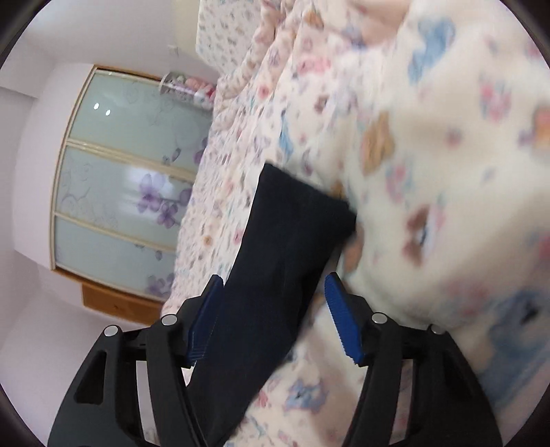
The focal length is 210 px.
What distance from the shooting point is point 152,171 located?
1875 mm

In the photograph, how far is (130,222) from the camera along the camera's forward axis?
191.6 cm

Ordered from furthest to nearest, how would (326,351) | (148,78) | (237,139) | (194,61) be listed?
(148,78) → (194,61) → (237,139) → (326,351)

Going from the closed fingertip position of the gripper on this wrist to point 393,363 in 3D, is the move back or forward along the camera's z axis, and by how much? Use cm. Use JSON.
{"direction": "back", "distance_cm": 8.0}

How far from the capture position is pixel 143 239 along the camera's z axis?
79.73 inches

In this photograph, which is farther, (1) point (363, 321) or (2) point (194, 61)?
(2) point (194, 61)

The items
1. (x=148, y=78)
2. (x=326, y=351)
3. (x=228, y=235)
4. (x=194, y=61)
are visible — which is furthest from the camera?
(x=148, y=78)

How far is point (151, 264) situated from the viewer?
2.13m

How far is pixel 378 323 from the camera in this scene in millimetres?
70

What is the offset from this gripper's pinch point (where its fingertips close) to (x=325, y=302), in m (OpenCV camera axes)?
(0.034, 0.019, 0.010)

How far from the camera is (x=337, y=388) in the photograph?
10.0 centimetres

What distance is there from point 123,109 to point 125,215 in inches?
44.94

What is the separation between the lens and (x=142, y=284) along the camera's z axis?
2.15 m

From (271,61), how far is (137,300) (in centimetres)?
278.8

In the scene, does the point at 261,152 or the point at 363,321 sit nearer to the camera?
the point at 363,321

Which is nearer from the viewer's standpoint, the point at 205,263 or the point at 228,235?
the point at 228,235

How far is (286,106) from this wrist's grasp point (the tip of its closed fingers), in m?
0.24

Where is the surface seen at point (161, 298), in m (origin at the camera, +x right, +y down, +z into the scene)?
(-1.439, 0.951, 2.300)

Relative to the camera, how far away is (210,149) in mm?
951

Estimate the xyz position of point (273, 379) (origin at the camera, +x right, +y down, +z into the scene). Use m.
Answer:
(-0.002, 0.144, 0.158)

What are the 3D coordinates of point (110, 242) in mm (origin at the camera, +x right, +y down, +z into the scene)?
(-1855, 212, 1872)

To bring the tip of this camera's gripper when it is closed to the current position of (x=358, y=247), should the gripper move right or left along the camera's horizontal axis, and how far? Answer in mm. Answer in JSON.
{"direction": "right", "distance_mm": 49}

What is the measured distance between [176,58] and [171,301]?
5.976 feet

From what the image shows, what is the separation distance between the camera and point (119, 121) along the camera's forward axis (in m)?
1.56

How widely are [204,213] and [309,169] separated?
62.7 centimetres

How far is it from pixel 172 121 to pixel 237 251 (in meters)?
2.07

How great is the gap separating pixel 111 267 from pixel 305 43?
2745 millimetres
